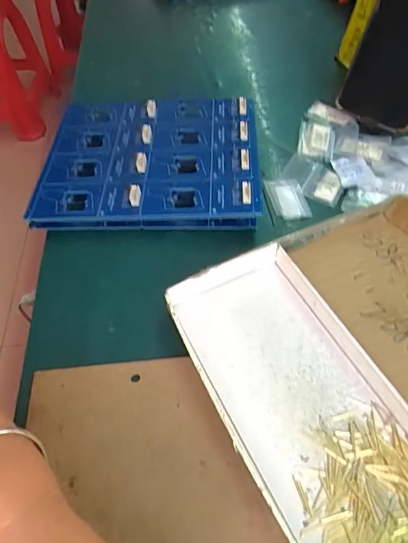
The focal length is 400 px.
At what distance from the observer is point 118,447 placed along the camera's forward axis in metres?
0.233

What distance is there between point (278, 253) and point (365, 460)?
0.144 m

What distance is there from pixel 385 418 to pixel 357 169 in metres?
0.215

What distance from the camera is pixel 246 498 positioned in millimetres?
219

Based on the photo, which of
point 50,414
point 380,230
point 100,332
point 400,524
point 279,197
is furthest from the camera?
point 279,197

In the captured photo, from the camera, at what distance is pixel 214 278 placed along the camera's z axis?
28.6cm

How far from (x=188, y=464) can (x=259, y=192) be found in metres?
0.206

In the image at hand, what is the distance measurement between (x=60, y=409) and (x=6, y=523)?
0.108 metres

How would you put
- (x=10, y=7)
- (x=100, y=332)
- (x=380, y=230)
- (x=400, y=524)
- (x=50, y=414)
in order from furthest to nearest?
(x=10, y=7)
(x=380, y=230)
(x=100, y=332)
(x=50, y=414)
(x=400, y=524)

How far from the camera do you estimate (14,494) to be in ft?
0.500

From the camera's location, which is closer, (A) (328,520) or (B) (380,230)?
(A) (328,520)

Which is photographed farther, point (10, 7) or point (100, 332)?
point (10, 7)

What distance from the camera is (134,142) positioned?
0.372m

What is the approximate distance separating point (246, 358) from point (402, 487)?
10.9 cm

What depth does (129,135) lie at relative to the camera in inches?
14.94

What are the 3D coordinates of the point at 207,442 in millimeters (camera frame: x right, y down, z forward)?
(2, 100, 234)

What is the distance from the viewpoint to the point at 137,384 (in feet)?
0.842

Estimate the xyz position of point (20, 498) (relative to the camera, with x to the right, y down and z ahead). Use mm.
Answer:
(-70, 86, 152)

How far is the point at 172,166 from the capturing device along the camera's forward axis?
35.2 centimetres

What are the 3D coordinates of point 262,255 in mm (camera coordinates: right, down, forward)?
(43, -12, 292)

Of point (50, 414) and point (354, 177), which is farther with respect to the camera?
point (354, 177)

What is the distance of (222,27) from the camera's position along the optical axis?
53.5 centimetres

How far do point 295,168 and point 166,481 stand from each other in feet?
0.907
